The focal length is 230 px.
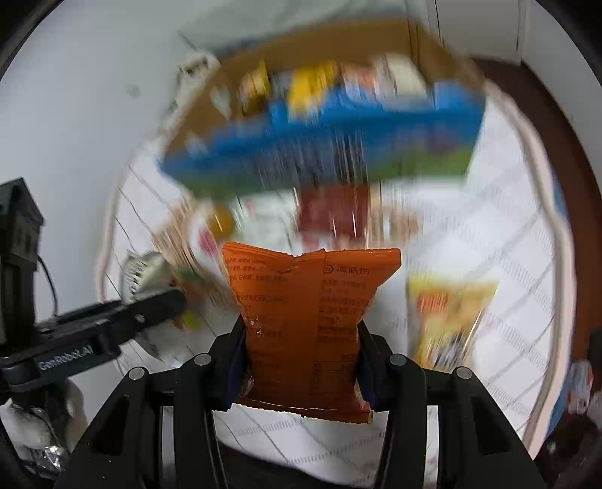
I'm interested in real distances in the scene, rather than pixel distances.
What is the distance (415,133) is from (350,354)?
17.6 cm

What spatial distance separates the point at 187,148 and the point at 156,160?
8.29 inches

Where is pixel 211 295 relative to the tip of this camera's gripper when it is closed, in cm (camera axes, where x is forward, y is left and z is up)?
(16.5, 11.8, -1.9)

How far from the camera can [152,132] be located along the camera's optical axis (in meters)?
0.970

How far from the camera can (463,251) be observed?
184mm

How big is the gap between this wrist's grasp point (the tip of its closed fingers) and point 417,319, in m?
0.132

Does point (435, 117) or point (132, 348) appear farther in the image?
point (132, 348)

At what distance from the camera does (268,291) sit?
0.086m

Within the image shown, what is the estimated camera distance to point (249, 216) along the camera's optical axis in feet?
0.945

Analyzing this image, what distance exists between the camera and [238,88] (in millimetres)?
340

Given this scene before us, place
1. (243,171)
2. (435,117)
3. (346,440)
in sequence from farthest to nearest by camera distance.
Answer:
(243,171) → (346,440) → (435,117)

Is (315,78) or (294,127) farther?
(315,78)

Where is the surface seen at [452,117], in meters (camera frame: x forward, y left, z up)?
(0.130, -0.120, 0.108)

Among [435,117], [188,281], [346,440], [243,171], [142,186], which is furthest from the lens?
[142,186]

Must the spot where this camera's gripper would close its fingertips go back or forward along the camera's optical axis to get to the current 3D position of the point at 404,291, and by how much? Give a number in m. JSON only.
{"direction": "forward", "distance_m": 0.078}

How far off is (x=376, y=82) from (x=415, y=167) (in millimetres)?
155

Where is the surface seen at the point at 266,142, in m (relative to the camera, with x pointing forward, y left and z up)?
(0.190, 0.030, 0.100)

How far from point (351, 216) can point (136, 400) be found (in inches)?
9.32

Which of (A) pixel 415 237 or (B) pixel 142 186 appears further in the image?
(B) pixel 142 186

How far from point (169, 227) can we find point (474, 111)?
0.413m

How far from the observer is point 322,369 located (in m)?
0.085

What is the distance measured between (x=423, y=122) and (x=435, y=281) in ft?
0.467

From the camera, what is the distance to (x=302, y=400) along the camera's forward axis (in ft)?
0.285

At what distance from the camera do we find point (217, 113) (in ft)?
0.997

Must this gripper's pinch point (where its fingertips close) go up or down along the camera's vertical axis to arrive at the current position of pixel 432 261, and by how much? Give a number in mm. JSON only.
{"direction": "up", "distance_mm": 30}

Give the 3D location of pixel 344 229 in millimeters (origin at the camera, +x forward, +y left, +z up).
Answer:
(242, -48, 26)

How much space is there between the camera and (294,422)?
0.183 m
